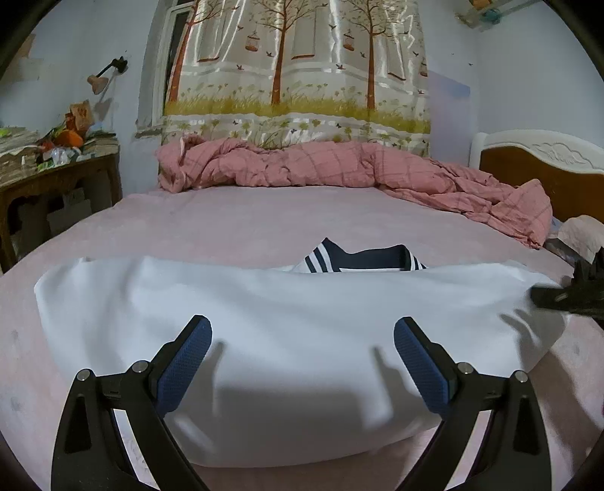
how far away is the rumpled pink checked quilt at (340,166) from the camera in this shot 902 mm
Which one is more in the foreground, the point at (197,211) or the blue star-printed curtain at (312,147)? Not in view
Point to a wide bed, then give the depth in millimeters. (264,227), 470 mm
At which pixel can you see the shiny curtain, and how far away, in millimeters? (298,68), 912 mm
